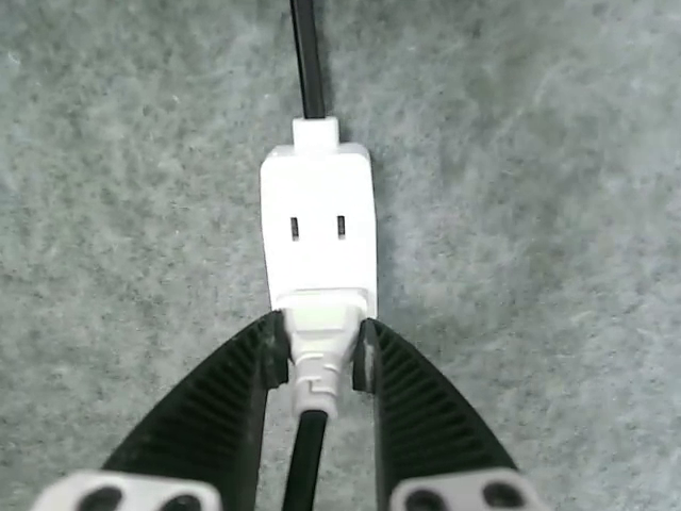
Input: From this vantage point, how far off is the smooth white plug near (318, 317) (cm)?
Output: Roughly 12.8 cm.
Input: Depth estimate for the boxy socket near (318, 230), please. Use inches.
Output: 5.0 in from the camera.
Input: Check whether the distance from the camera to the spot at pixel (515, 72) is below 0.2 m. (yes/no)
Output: yes
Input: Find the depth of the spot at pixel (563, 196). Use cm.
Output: The depth is 13.6 cm.
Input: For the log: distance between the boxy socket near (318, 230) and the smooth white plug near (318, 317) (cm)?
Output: Just about 2.3 cm.
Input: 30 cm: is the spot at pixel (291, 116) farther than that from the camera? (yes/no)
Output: no
